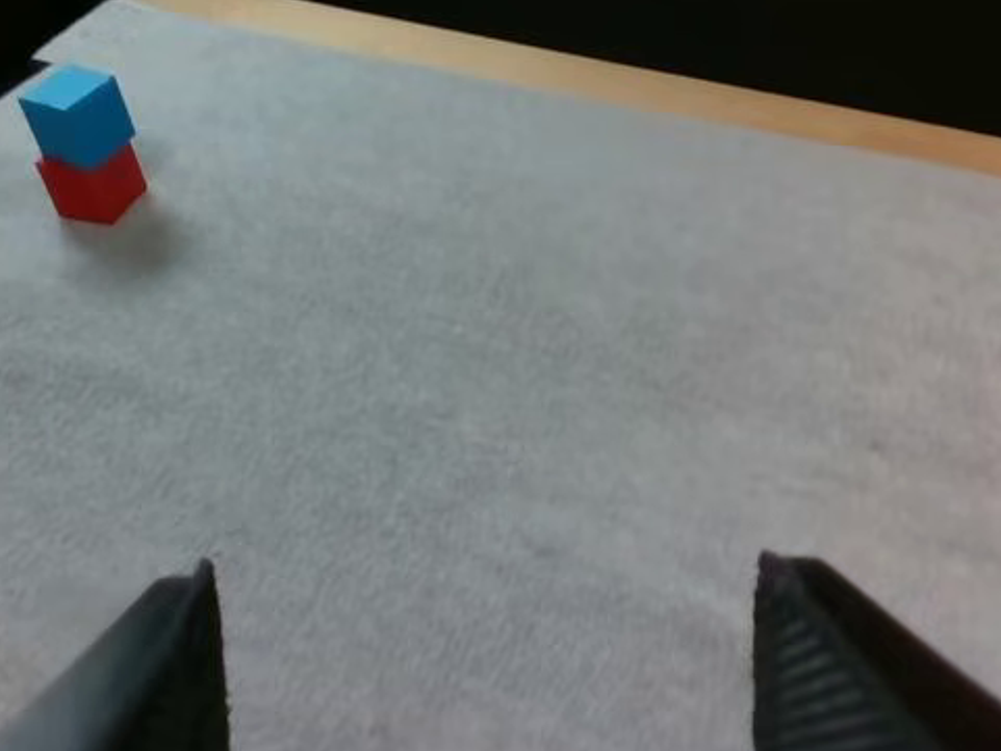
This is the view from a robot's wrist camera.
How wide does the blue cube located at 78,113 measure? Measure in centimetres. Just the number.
5.3
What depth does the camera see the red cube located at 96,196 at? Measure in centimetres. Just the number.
72.6
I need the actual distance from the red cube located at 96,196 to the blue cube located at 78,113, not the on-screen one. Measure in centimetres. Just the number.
5.3
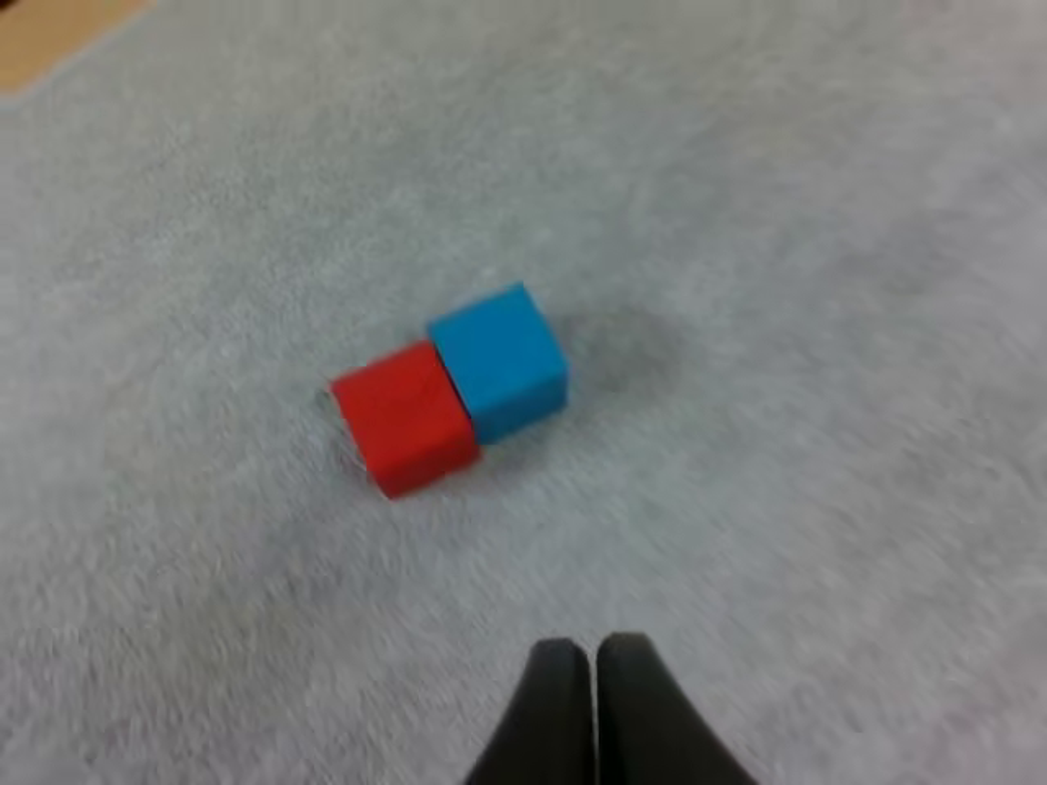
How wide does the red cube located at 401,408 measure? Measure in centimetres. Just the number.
3.9
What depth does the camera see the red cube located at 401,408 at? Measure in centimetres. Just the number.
35.0
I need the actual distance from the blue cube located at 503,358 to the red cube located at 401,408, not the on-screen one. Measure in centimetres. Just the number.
4.0
